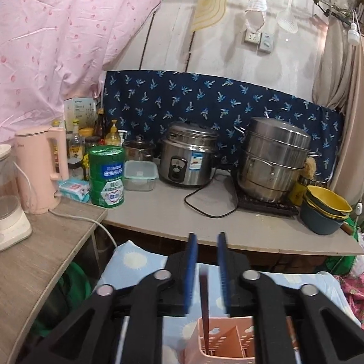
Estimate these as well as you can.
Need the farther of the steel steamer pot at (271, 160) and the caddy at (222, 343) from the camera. The steel steamer pot
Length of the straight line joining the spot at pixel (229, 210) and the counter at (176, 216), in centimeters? About 21.8 centimeters
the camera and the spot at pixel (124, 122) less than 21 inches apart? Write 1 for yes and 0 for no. 0
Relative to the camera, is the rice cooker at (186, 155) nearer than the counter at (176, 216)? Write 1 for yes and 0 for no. 0
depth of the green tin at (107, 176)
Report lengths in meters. About 0.561 meters
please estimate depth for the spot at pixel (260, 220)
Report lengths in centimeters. About 67.7 centimeters
